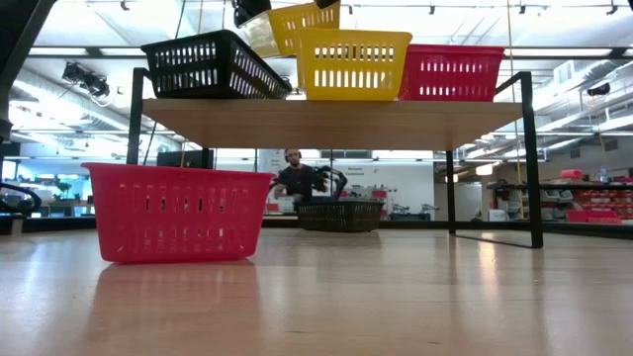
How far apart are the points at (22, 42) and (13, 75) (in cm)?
4.5
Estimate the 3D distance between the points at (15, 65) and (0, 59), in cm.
2.7
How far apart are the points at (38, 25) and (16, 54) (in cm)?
5.3
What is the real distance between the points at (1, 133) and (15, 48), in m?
0.11
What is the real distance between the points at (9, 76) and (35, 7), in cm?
9.4
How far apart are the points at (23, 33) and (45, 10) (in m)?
0.05
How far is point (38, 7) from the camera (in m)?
0.42
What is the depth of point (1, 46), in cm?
39.3
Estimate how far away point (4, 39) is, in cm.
39.5
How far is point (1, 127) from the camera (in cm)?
41.0
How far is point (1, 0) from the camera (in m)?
0.40
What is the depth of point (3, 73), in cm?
40.0
